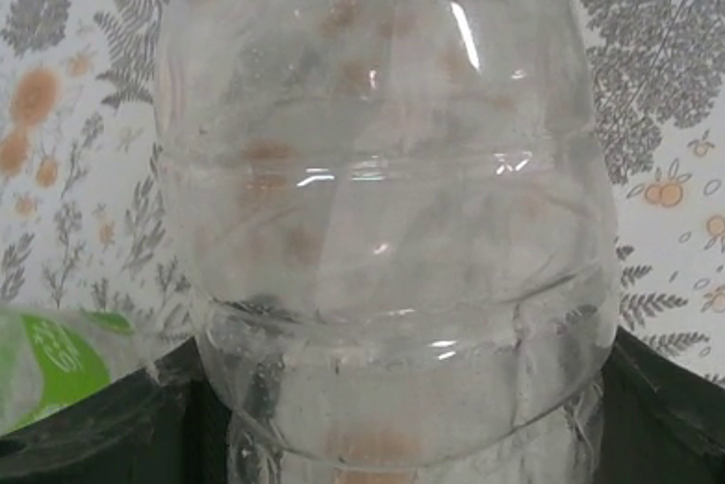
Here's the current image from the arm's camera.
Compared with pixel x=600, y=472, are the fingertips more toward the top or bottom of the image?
top
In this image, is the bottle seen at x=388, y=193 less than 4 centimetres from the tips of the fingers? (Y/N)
N
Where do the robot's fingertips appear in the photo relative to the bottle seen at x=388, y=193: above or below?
below
